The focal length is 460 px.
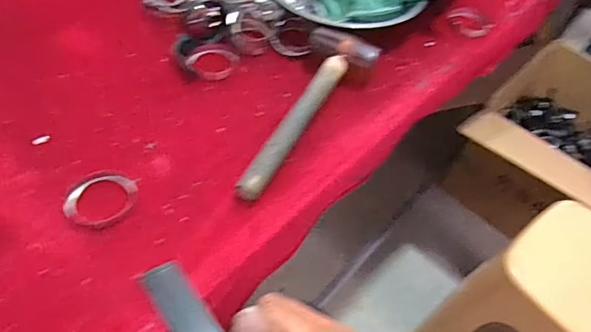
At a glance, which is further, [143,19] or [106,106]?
[143,19]

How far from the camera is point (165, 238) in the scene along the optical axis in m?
0.512

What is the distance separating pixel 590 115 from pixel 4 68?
152.6 cm

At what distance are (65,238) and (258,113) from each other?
289 mm

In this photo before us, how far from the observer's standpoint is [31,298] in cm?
44.9

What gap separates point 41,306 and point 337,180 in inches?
14.05

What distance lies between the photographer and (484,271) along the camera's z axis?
0.910m

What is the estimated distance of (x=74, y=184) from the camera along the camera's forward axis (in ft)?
1.760

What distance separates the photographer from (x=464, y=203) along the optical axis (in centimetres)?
144.5

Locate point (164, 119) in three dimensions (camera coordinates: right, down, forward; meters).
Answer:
(-0.177, -0.063, 0.624)

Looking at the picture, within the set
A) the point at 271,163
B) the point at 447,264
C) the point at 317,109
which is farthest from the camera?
the point at 447,264

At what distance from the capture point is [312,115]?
618 millimetres

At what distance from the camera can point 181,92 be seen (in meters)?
0.659

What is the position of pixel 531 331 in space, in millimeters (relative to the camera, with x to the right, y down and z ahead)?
(451, 316, 879)

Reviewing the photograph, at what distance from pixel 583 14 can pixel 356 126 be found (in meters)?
1.233

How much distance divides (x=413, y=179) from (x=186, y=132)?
3.312ft

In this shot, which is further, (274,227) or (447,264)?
(447,264)

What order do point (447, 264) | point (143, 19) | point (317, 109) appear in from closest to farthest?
point (317, 109) → point (143, 19) → point (447, 264)

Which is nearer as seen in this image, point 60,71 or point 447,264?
point 60,71

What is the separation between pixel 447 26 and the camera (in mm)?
801

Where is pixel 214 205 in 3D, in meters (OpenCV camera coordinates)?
(-0.095, 0.046, 0.540)

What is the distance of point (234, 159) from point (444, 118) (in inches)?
38.91

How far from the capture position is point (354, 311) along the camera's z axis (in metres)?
1.171
